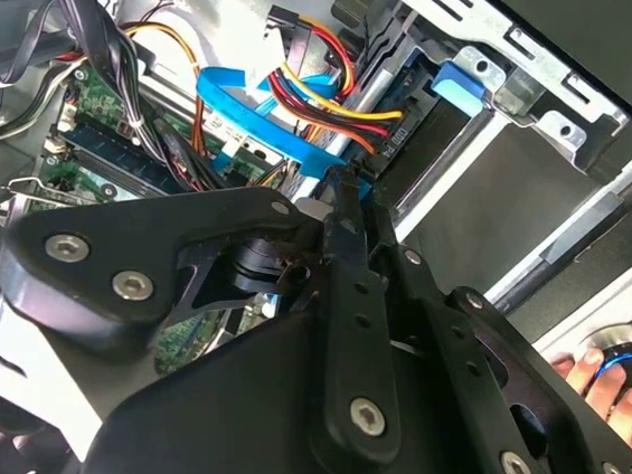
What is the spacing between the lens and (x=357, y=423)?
62 mm

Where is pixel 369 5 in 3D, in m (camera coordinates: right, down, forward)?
(0.014, -0.062, 0.116)

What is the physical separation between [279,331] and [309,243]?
3.9cm

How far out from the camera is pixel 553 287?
0.509 ft

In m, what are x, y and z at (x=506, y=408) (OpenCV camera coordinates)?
(0.033, 0.030, 0.078)

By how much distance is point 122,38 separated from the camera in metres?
0.219

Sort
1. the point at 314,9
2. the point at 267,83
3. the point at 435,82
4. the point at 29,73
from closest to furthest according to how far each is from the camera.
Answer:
the point at 435,82 → the point at 267,83 → the point at 314,9 → the point at 29,73

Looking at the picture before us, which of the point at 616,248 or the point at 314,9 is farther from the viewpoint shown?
the point at 314,9

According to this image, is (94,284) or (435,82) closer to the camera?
(94,284)

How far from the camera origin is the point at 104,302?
65 millimetres

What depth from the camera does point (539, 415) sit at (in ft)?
0.312

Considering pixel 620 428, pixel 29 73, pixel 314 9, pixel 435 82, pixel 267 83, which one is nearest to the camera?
pixel 435 82

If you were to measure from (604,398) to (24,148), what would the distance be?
49.2 centimetres

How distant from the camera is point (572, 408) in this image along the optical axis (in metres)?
0.091

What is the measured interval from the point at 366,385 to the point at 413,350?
28 mm

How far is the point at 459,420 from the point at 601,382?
1.208 ft

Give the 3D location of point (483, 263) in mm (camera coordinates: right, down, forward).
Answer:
(82, 13, 215)

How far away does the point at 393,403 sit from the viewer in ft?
0.222

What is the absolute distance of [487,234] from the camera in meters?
0.225

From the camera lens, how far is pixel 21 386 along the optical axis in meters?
0.072

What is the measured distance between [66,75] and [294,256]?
0.249 metres

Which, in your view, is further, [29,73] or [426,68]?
[29,73]
